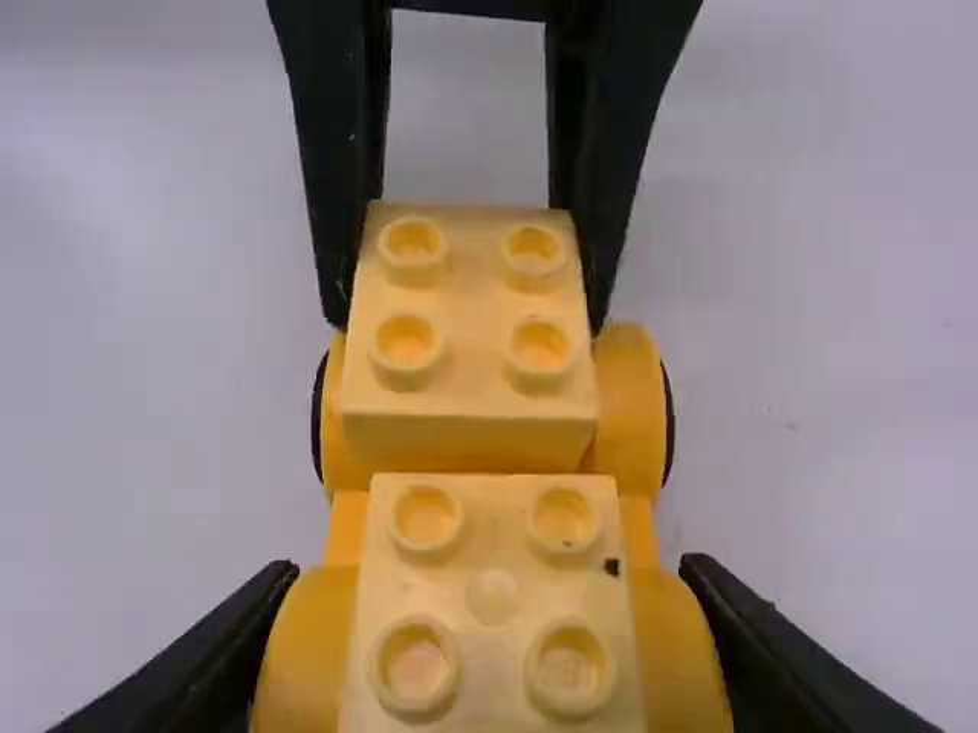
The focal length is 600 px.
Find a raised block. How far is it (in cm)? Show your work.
Position in the image: (465, 321)
Endpoints: (347, 336), (590, 336)
Size in pixels = 590 - 347 = 243 px
Actual size ≈ 3.3 cm
Distance from the camera = focal length × actual size / size in pixels = 600 × 3.3 / 243 = 8.1 cm
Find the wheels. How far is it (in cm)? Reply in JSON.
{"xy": [306, 657], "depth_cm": 6.9}
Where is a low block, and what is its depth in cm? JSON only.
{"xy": [491, 596], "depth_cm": 6.7}
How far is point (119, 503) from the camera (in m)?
0.117
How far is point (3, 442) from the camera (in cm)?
12.4
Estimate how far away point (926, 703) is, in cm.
9.8
